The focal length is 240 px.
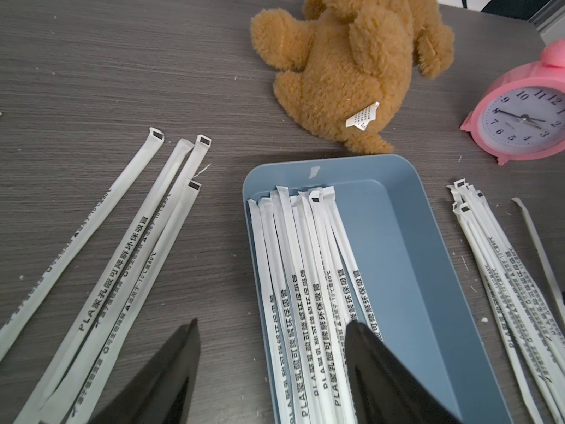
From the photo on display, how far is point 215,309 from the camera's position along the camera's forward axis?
0.665 ft

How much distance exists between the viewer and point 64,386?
0.159m

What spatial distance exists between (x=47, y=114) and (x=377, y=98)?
31.0 cm

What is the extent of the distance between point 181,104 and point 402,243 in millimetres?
280

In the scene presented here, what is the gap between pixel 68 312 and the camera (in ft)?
0.570

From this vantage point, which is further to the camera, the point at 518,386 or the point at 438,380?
the point at 518,386

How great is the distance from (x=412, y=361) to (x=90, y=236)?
0.305m

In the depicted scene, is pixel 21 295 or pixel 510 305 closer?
pixel 21 295

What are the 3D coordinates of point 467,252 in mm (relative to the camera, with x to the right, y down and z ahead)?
(216, 44, 296)

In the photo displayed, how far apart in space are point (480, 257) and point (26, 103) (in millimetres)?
498

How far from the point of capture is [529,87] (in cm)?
29.5

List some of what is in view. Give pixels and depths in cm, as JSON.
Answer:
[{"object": "storage box", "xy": [399, 257], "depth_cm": 25.9}]

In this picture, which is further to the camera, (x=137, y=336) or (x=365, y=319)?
(x=365, y=319)

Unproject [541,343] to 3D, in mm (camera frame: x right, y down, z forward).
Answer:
(273, 131, 273)

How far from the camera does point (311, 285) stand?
22.4 centimetres

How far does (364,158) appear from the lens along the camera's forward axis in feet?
0.810

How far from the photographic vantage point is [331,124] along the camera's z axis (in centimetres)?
24.0

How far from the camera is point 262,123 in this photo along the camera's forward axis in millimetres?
273
